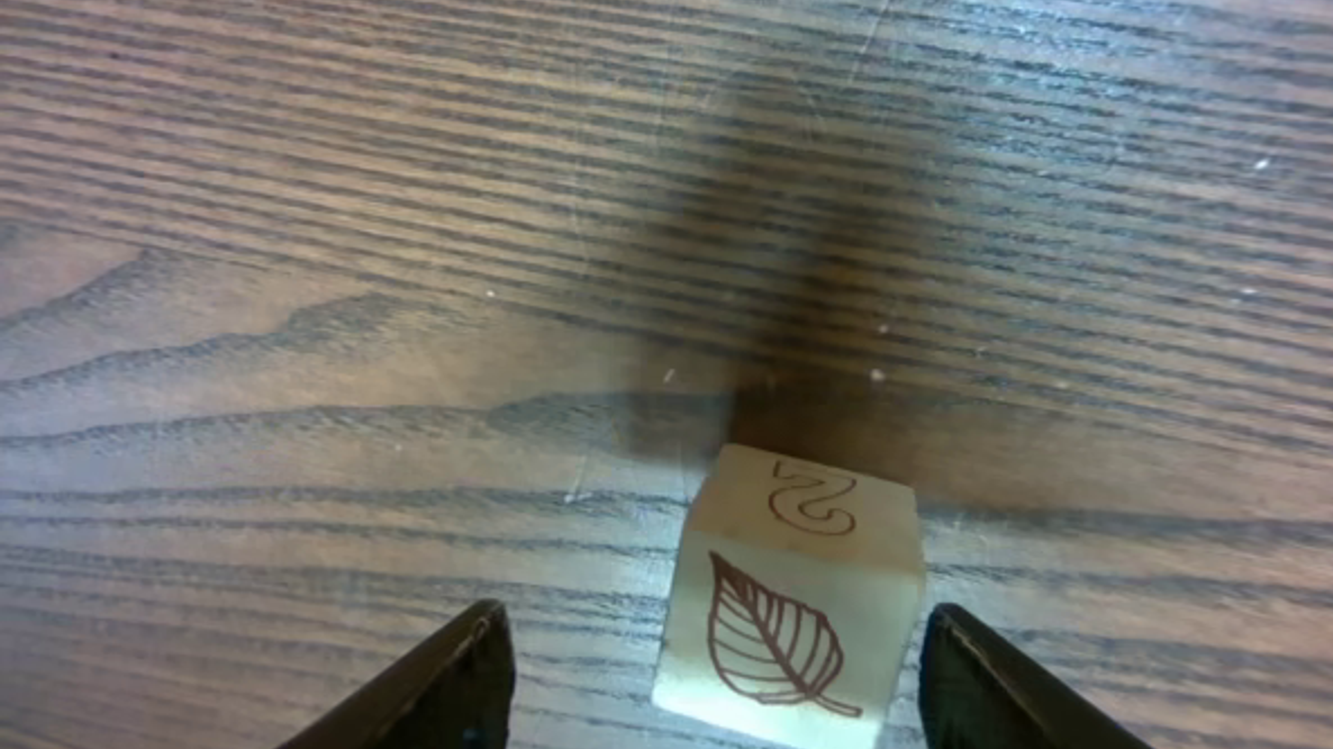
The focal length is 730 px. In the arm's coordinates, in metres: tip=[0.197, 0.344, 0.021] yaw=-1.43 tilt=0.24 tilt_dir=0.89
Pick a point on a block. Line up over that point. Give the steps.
Block: pixel (796, 590)
Spot straight below the gripper: (711, 643)
Error right in the picture ≈ 0.011 m
Error up in the picture ≈ 0.009 m
Picture right, in the arm's axes = (cos(yaw), sin(yaw)) = (cos(-1.43), sin(-1.43)) = (0.140, -0.990)
Picture up, in the arm's axes = (-sin(yaw), cos(yaw)) = (0.990, 0.140)
Move = error right × picture right + error up × picture up = 0.011 × (0.140, -0.990) + 0.009 × (0.990, 0.140) = (0.010, -0.010) m
Goal = tip + move = (0.197, 0.344) + (0.010, -0.010) = (0.207, 0.334) m
Length of the move = √(0.010² + (-0.010)²) = 0.014 m
Lined up already (within 0.02 m)? 0.014 < 0.02, so yes
